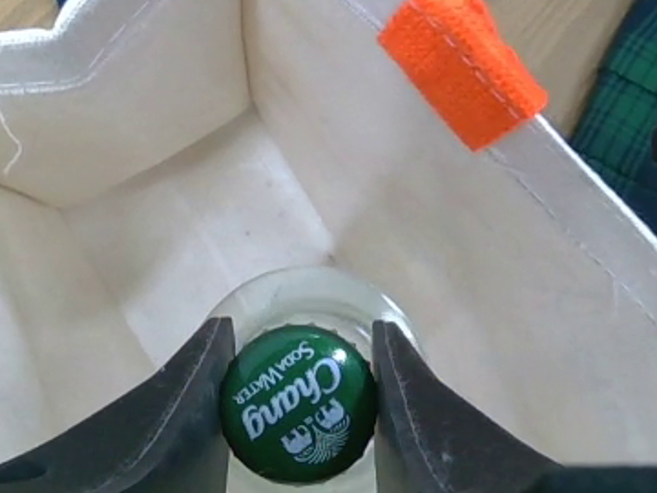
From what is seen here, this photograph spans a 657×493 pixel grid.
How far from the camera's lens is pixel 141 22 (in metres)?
0.178

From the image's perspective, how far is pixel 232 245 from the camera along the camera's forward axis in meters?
0.404

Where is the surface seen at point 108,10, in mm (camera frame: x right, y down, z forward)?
(-50, -54, 163)

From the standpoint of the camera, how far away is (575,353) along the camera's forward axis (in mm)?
230

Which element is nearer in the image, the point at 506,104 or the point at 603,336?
the point at 506,104

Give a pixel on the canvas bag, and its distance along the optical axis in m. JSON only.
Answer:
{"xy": [114, 108], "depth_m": 0.223}

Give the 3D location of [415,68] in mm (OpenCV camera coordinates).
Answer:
(21, -44, 176)

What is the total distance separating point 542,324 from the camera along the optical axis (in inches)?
9.51

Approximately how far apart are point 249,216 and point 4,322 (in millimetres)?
190

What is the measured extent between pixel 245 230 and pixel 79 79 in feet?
0.741

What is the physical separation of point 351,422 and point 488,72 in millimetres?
95

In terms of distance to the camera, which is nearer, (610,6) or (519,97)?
(519,97)

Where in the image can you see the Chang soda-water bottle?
(300,408)

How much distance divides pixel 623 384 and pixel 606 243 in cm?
6.1

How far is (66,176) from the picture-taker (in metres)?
0.295

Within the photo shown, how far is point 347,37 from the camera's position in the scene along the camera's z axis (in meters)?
0.199

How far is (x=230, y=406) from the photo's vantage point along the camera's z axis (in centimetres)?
9.6

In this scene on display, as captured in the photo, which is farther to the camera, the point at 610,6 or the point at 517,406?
the point at 610,6

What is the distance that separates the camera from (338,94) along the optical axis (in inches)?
9.66
